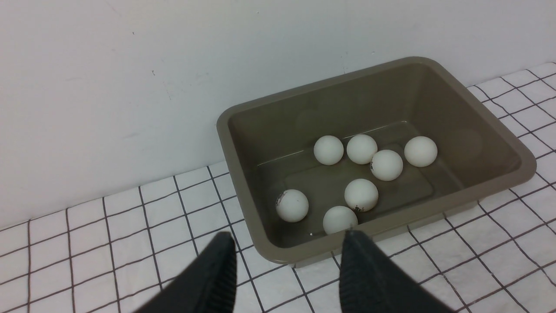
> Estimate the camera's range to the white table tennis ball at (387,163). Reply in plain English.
In camera coordinates, the white table tennis ball at (387,163) has a depth of 48.8 cm.
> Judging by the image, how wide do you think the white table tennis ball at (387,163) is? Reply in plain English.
From the image, the width of the white table tennis ball at (387,163) is estimated at 3.9 cm.
